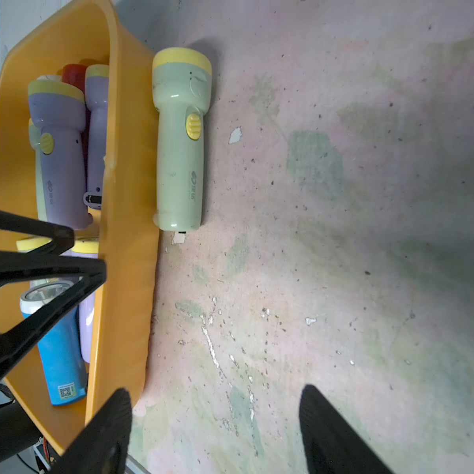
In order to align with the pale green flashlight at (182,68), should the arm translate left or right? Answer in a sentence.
To line up with the pale green flashlight, the gripper must shift left.
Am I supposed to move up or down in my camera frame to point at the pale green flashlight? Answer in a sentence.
In image space, the end effector points at the pale green flashlight after moving up.
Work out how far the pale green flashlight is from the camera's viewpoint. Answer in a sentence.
The pale green flashlight sits 0.189 m from the camera.
